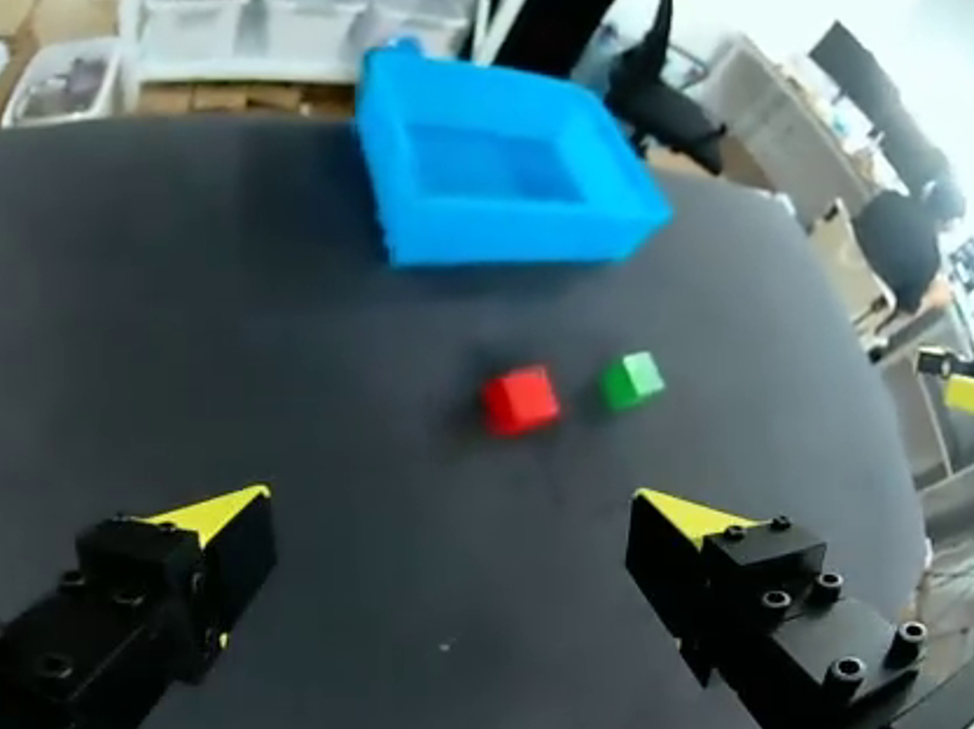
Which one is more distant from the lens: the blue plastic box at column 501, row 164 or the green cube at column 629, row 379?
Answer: the blue plastic box
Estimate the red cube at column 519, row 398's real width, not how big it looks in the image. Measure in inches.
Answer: 1.6 in
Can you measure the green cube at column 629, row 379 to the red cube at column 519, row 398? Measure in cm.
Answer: 9.5 cm
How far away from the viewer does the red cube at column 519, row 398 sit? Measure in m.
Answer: 0.285 m
